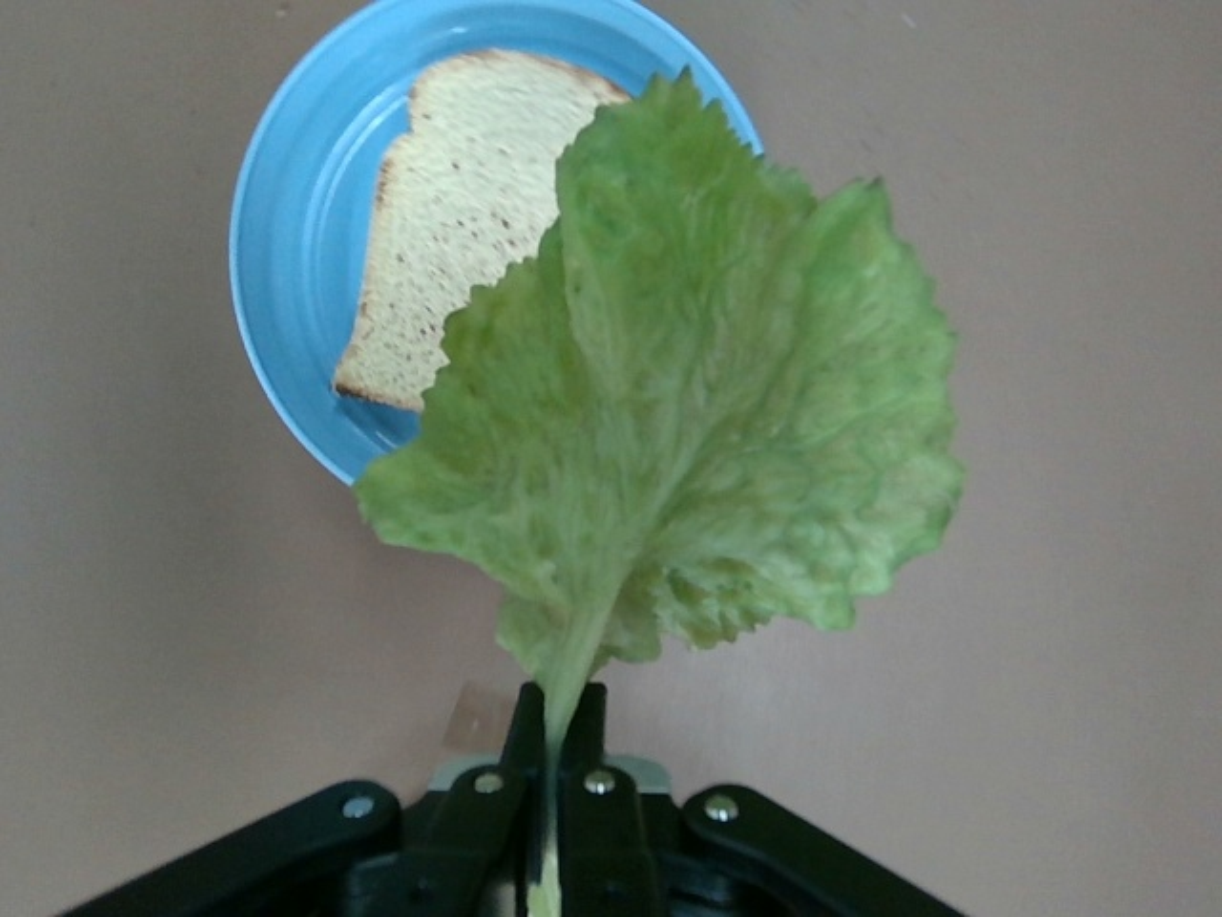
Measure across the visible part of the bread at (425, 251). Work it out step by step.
Physical span ≈ 13.9 cm
Edge pixels: (343, 392), (540, 56)
Span in pixels = sqrt((540 - 343)^2 + (392 - 56)^2) = 389 px
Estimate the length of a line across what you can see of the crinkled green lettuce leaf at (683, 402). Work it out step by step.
Physical span ≈ 10.1 cm
Edge pixels: (487, 570), (890, 227)
Span in pixels = sqrt((890 - 487)^2 + (570 - 227)^2) = 529 px
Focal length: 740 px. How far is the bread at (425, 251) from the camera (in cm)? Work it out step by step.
Distance = focal length * physical span / span in pixels = 740 * 13.9 / 389 = 26.4 cm
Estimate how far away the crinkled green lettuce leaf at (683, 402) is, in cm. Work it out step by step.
Distance = focal length * physical span / span in pixels = 740 * 10.1 / 529 = 14.1 cm
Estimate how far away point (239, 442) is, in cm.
29.7
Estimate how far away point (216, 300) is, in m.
0.294
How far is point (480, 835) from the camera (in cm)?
10.4
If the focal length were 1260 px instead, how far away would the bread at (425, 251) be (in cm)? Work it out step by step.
Distance = focal length * physical span / span in pixels = 1260 * 13.9 / 389 = 45.0 cm
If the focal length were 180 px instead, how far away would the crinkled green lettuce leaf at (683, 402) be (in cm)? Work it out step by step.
Distance = focal length * physical span / span in pixels = 180 * 10.1 / 529 = 3.4 cm
